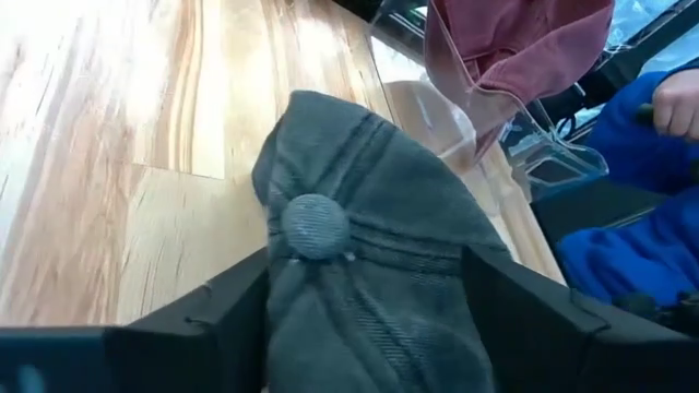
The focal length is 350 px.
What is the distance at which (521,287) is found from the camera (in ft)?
0.249

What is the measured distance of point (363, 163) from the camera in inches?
4.34

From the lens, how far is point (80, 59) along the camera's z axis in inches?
6.91

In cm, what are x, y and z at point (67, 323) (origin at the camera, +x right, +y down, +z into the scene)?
(-10.1, 4.4, 12.4)

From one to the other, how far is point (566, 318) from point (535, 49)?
0.793 ft

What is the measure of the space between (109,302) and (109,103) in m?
0.100

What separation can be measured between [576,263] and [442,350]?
2.225 ft

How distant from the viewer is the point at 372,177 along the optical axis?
0.109m

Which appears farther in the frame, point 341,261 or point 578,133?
point 578,133

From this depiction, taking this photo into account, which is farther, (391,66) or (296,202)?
(391,66)

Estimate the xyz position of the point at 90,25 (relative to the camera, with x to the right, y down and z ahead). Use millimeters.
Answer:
(-141, -94, 189)

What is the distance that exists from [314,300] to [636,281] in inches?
26.04

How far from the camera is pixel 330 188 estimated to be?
10.1cm

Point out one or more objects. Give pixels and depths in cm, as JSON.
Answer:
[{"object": "button", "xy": [315, 223], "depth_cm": 8.8}]

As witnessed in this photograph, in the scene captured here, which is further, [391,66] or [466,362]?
[391,66]

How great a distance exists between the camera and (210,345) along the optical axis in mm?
58

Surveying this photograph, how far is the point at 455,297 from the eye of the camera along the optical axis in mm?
101

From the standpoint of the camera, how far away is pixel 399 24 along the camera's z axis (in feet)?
1.419
